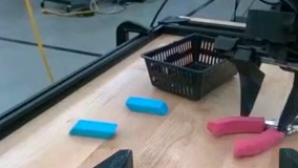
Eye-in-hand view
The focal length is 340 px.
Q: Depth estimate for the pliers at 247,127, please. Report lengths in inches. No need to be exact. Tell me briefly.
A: Maybe 16 inches.
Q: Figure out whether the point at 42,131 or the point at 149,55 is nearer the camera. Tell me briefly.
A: Closer: the point at 42,131
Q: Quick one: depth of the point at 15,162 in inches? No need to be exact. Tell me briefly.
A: Looks like 15 inches.
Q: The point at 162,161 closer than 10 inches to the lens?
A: nope
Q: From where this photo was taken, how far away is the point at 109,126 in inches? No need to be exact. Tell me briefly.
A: Roughly 16 inches from the viewpoint.
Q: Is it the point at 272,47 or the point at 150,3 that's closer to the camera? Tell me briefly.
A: Going with the point at 272,47.
